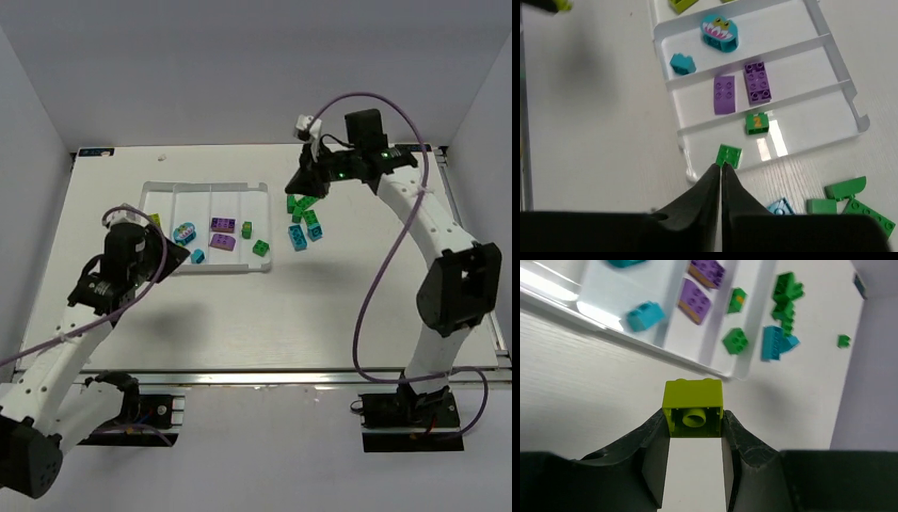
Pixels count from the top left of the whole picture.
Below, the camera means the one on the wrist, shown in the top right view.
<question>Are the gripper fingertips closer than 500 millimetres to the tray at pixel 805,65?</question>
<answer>Yes</answer>
